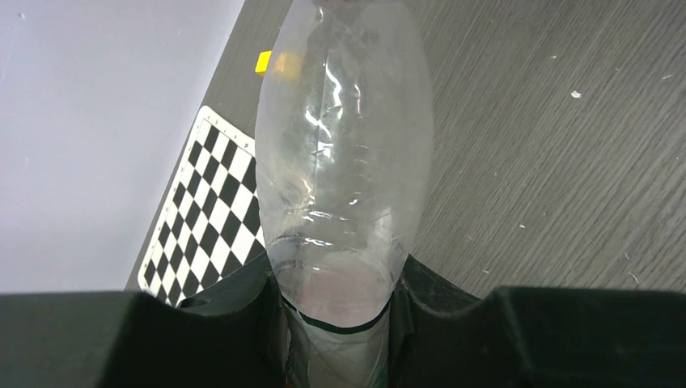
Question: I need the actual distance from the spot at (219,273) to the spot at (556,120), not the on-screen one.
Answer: Somewhere around 385 mm.

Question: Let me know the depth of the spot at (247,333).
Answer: Its depth is about 63 mm.

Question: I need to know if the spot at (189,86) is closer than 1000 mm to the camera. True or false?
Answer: true

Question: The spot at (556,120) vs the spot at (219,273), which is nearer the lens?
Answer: The spot at (556,120) is nearer.

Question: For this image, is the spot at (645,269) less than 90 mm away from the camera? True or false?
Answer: false

